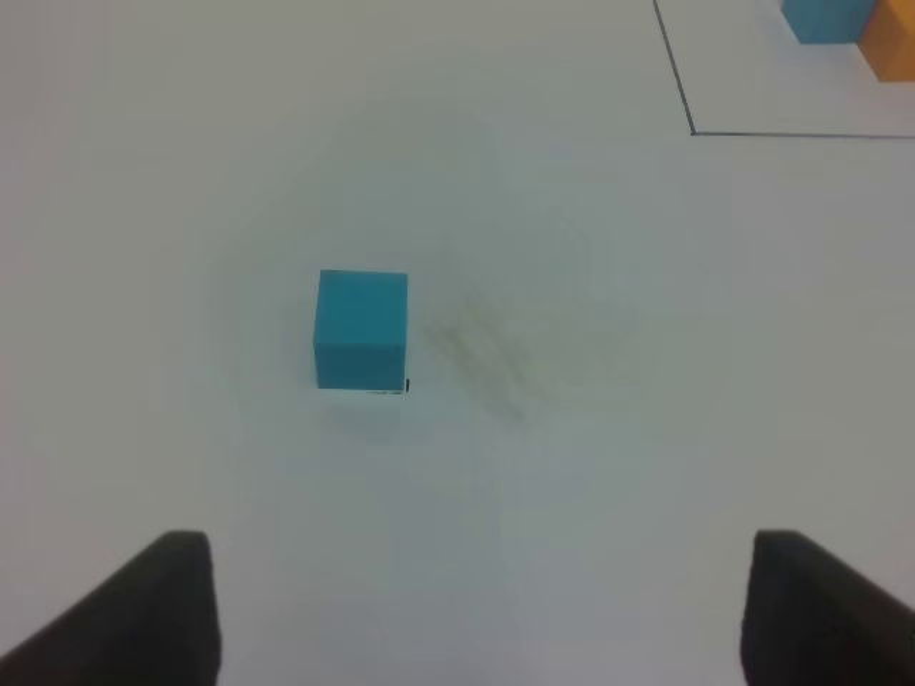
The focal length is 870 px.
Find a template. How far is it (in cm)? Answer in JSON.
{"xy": [842, 22], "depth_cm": 56.5}
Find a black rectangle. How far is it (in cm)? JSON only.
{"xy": [692, 132], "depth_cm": 51.8}
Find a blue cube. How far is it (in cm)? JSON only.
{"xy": [362, 329], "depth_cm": 37.9}
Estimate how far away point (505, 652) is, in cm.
34.6
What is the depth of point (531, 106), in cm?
52.3
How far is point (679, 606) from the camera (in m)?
0.360
